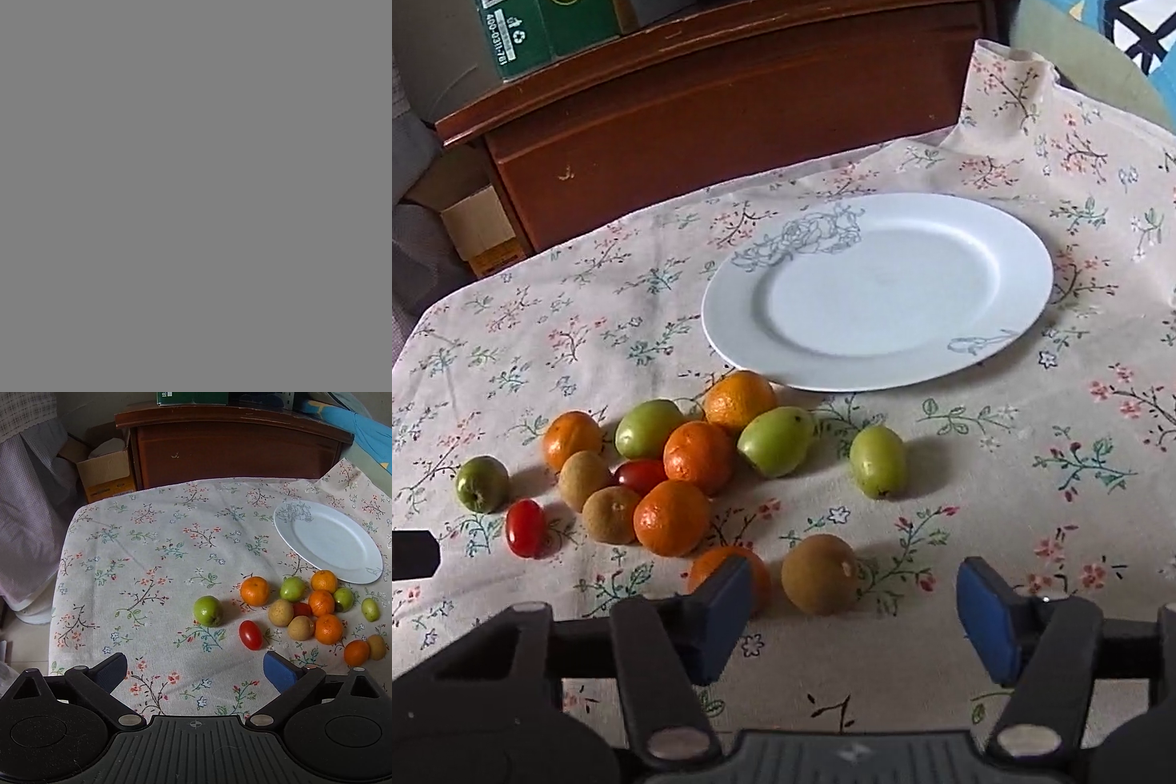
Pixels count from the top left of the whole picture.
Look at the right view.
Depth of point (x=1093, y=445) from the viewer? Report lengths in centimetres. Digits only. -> 22.7
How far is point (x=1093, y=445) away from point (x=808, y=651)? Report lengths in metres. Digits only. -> 0.144
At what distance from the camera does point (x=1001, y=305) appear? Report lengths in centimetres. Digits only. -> 29.6
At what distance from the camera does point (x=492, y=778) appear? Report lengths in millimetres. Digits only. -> 46
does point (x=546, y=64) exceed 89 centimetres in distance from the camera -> No.
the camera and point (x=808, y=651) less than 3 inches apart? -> No.
